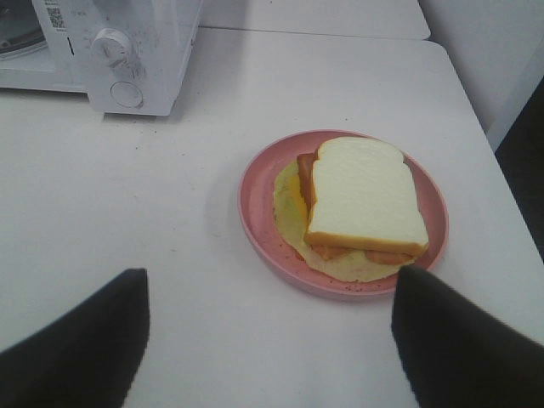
> Is it the case that the sandwich located at (363, 200) lies farther from the camera than the surface at (251, 365)? Reply YES or NO.
YES
> how far away is the round pink plate located at (255, 204) from the camera in this shot
Tell me briefly.
Estimated at 17 in.
> Please tell me whether the surface at (388, 90) or the surface at (116, 85) is farther from the camera. Tell me briefly.
The surface at (388, 90), I'd say.
